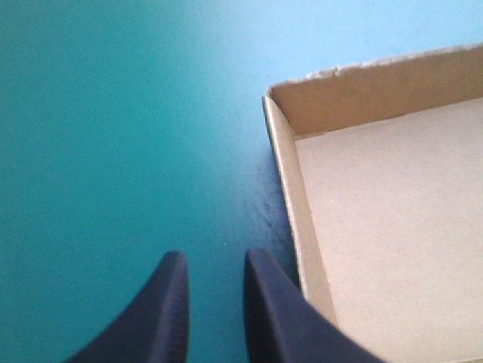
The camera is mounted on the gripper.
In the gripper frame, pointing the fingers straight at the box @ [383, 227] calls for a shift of 12.5 cm right and 7.4 cm down.
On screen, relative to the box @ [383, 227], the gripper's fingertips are lower.
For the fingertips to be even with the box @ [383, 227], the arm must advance 16.9 cm.
